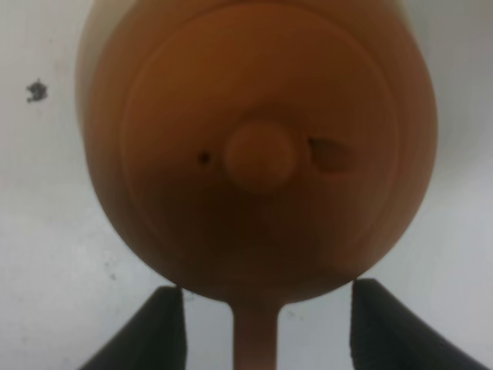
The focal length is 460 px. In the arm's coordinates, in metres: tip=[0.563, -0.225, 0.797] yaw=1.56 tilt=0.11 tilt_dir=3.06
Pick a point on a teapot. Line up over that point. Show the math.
Teapot: pixel (258, 154)
Spot straight below the gripper: (255, 230)
Gap right in the picture ≈ -0.001 m
Gap up in the picture ≈ 0.044 m
Picture right, in the arm's axes = (cos(yaw), sin(yaw)) = (cos(1.56), sin(1.56)) = (0.011, 1.000)
Picture up, in the arm's axes = (-sin(yaw), cos(yaw)) = (-1.000, 0.011)
Move = gap right * picture right + gap up * picture up = -0.001 * (0.011, 1.000) + 0.044 * (-1.000, 0.011) = (-0.044, -0.001) m
Goal = tip + move = (0.563, -0.225) + (-0.044, -0.001) = (0.519, -0.226) m
Distance to move = sqrt((-0.044)^2 + (-0.001)^2) = 0.044 m
Already lined up (within 0.02 m)? 0.044 >= 0.02, so no
